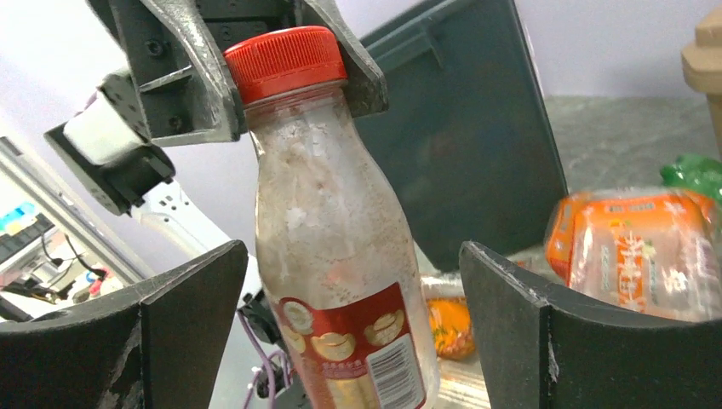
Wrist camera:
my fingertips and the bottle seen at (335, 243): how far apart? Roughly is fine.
3 centimeters, roughly.
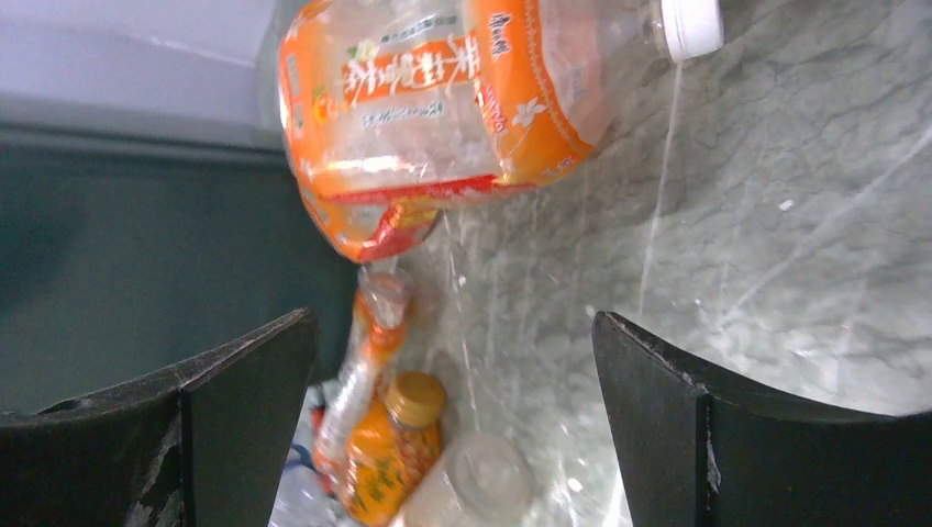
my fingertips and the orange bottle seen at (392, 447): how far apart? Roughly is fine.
22 centimeters, roughly.
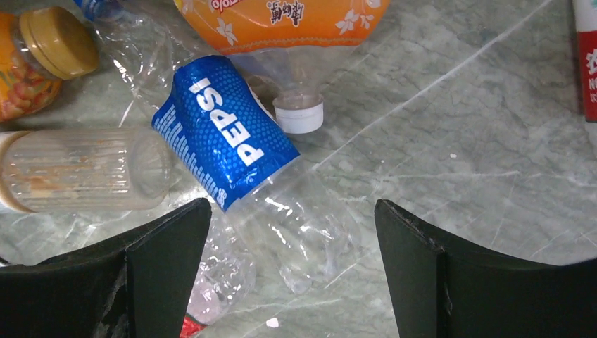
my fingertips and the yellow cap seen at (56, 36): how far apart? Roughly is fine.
17 centimeters, roughly.
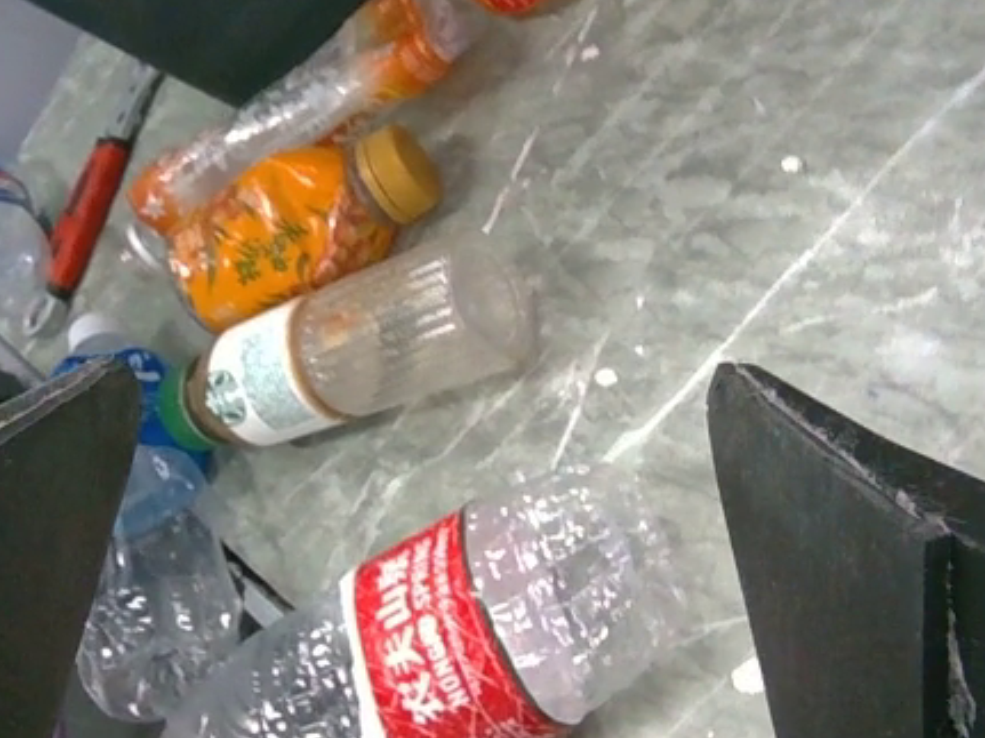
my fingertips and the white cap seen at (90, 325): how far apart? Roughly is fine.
41 centimeters, roughly.
